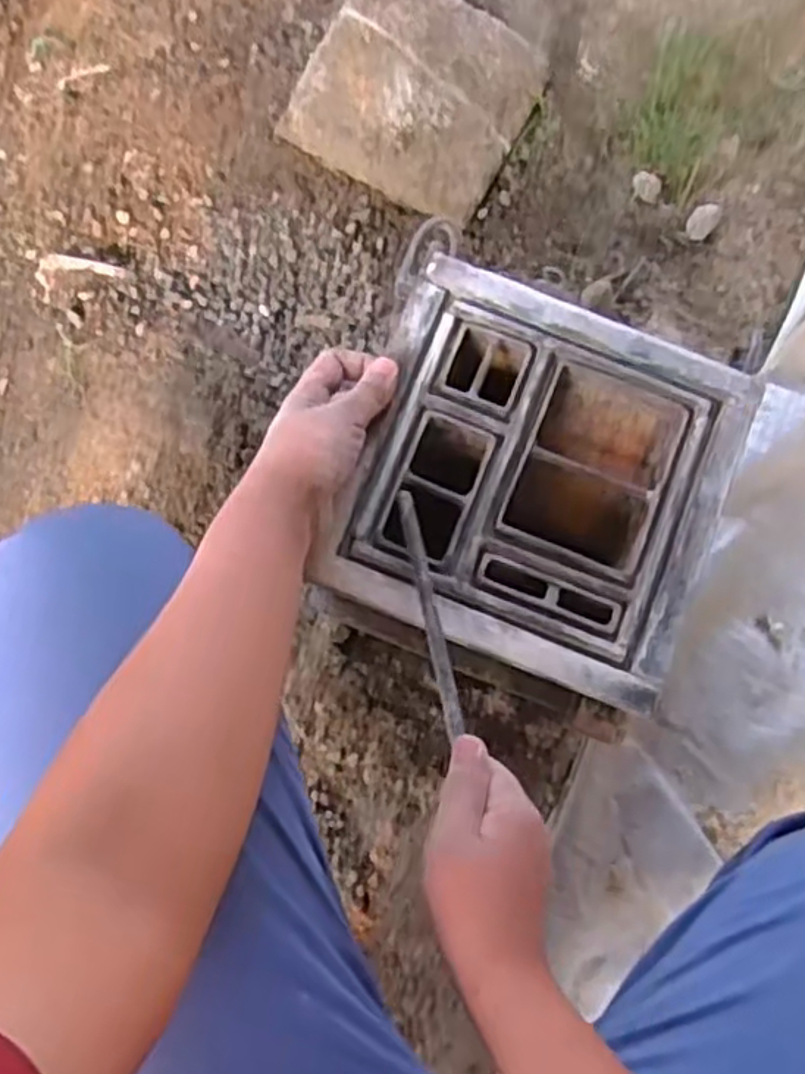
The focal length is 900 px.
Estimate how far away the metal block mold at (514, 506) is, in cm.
63.1
